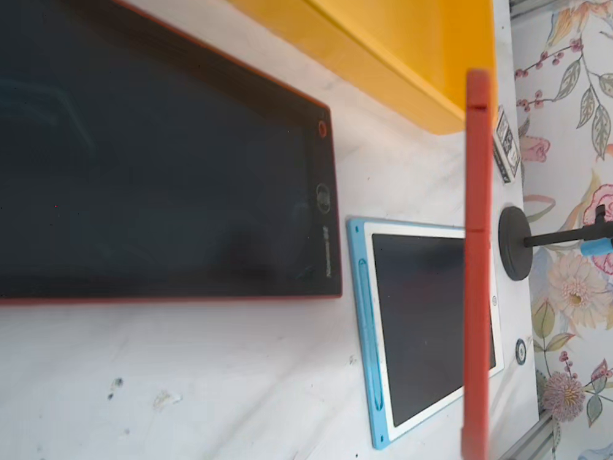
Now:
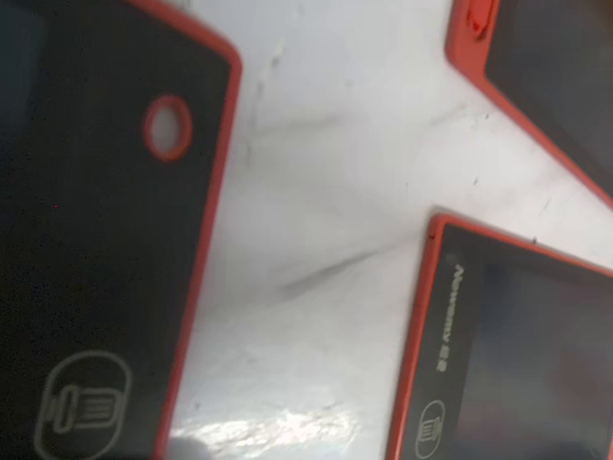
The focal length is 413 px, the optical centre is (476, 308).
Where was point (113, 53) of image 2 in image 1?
out of view
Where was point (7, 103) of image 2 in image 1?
out of view
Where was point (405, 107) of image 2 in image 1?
out of view
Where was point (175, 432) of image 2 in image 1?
out of view
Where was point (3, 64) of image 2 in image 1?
out of view
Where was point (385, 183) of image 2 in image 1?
out of view
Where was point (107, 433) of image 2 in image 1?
out of view
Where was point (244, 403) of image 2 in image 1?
out of view
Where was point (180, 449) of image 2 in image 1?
out of view
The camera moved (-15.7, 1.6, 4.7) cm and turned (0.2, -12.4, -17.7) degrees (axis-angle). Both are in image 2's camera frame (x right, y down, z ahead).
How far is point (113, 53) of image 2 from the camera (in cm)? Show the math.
Same point in image 1: out of view, so can't triangulate
Depth by eye ≈ 7.3 cm
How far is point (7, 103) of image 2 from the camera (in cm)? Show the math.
Same point in image 1: out of view, so can't triangulate
Depth by eye ≈ 6.5 cm
